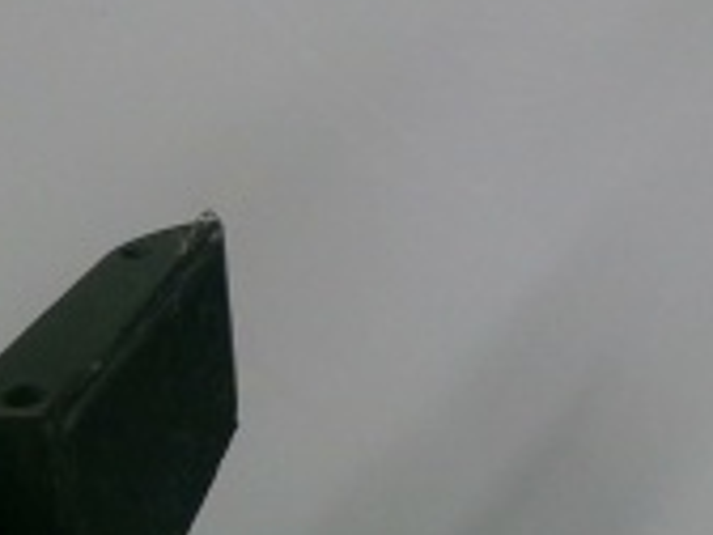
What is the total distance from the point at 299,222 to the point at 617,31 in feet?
0.302

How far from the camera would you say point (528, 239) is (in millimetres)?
197

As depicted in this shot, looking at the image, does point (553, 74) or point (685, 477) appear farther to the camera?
point (553, 74)

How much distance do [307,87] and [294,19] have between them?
0.079ft

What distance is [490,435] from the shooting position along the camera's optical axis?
0.178 meters

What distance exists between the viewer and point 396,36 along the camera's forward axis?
0.233 metres

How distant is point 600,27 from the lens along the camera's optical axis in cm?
22.3

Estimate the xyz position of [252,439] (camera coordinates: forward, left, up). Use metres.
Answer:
(0.187, 0.020, -0.034)

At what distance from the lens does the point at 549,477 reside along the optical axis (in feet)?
0.563

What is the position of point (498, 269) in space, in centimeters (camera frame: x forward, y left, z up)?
(19.5, -3.1, 0.0)

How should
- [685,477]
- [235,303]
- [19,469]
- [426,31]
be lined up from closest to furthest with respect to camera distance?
[19,469] → [685,477] → [235,303] → [426,31]

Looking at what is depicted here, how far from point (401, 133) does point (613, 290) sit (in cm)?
6.4

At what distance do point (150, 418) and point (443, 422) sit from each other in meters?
0.107

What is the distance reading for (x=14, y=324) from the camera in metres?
0.210

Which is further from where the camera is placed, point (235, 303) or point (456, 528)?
point (235, 303)

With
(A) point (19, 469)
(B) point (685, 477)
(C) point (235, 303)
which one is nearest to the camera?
(A) point (19, 469)

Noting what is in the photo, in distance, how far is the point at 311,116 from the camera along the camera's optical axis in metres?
0.225

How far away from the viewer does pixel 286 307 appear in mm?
200

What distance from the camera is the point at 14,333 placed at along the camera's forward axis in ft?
0.688

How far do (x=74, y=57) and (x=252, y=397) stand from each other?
112 mm

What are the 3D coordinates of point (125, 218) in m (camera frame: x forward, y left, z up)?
(0.220, 0.052, 0.011)

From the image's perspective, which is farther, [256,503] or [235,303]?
[235,303]
